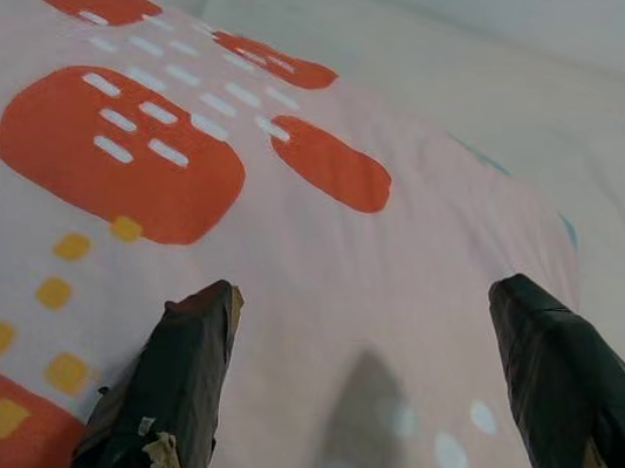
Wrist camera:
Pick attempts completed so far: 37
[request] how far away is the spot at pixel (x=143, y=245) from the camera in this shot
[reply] 13.1 centimetres
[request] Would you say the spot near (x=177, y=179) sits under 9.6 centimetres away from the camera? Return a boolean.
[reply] false
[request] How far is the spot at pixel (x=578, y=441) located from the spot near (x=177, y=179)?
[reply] 12.2 centimetres
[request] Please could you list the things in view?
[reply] Two gripper fingers, patterned fabric item, pale surface
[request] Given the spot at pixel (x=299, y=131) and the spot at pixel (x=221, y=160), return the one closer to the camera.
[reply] the spot at pixel (x=221, y=160)
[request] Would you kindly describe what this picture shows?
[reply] Two dark, tape-wrapped gripper fingers are held over a pale pink fabric item with orange, yellow and white shapes, which lies on a plain pale surface.
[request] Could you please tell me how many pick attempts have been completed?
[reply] 37 pick attempts
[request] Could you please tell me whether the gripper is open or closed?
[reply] The gripper is open.
